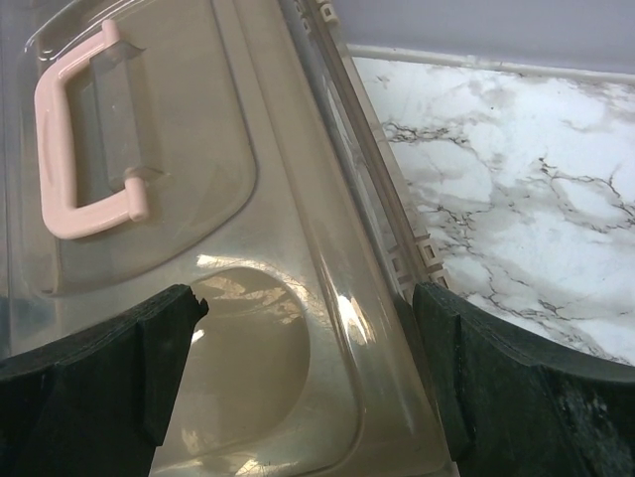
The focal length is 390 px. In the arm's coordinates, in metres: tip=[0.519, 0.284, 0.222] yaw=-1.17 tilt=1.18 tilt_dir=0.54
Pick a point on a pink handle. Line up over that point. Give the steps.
Pink handle: at (58, 149)
Spot straight below the gripper: (318, 297)
Offset right in the image ≈ -0.140 m
Offset up in the image ≈ 0.084 m
Image right, in the arm's axes = (cos(yaw), sin(yaw)) = (cos(-1.17), sin(-1.17)) = (0.390, -0.921)
Image up, in the arm's axes = (-sin(yaw), cos(yaw)) = (0.921, 0.390)
Move = offset right × image right + offset up × image up = -0.140 × (0.390, -0.921) + 0.084 × (0.921, 0.390) = (0.023, 0.162) m
New position = tip + move = (0.519, 0.284) + (0.023, 0.162) = (0.542, 0.446) m
Length of the move = √(0.023² + 0.162²) = 0.164 m
Already lined up (within 0.02 m)? 0.164 ≥ 0.02, so no
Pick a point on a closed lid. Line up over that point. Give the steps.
Closed lid: at (259, 328)
Spot straight below the gripper: (318, 297)
Offset right in the image ≈ -0.030 m
Offset up in the image ≈ -0.011 m
Image right, in the arm's axes = (cos(yaw), sin(yaw)) = (cos(-1.17), sin(-1.17)) = (0.390, -0.921)
Image up, in the arm's axes = (-sin(yaw), cos(yaw)) = (0.921, 0.390)
Move = offset right × image right + offset up × image up = -0.030 × (0.390, -0.921) + (-0.011) × (0.921, 0.390) = (-0.022, 0.023) m
New position = tip + move = (0.519, 0.284) + (-0.022, 0.023) = (0.497, 0.307) m
Length of the move = √((-0.022)² + 0.023²) = 0.032 m
Already lined up (within 0.02 m)? 0.032 ≥ 0.02, so no
